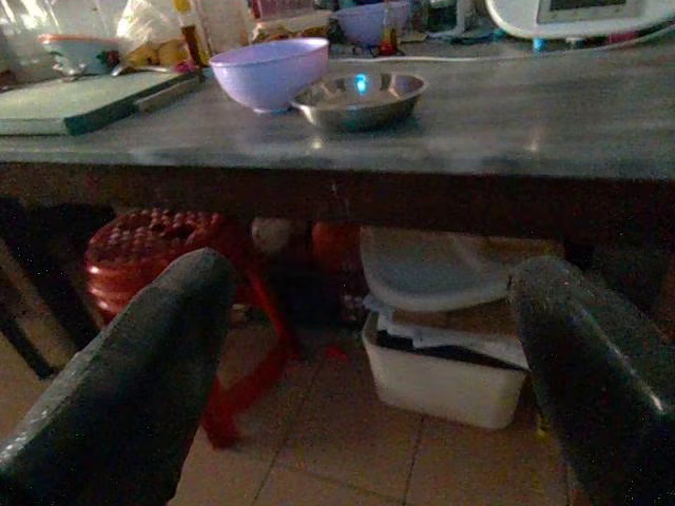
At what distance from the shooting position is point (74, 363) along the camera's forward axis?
0.203 ft

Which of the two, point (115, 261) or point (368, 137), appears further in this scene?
point (115, 261)

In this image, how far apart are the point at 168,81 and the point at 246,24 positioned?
0.25 meters

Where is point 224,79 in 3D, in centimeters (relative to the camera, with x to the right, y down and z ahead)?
(-12.4, -18.1, 46.3)

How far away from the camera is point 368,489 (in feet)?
2.99

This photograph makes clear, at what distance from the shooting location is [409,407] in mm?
1014

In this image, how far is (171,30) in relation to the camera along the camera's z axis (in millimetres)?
797

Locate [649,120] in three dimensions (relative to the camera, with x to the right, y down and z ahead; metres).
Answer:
(0.243, -0.098, 0.332)

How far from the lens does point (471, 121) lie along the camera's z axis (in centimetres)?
38.5

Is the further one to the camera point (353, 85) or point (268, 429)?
point (268, 429)

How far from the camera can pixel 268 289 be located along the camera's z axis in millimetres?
984

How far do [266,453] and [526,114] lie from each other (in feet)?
3.17

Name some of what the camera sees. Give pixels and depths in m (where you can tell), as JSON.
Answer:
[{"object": "white storage box", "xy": [444, 375]}, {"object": "lilac bowl", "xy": [268, 72], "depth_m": 0.438}, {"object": "shallow metal dish", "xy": [360, 99]}]

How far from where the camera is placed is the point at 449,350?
84.5 cm

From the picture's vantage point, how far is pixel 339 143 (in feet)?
1.26

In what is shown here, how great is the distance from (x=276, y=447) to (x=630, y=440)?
3.624 ft

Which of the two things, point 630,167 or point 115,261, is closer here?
point 630,167
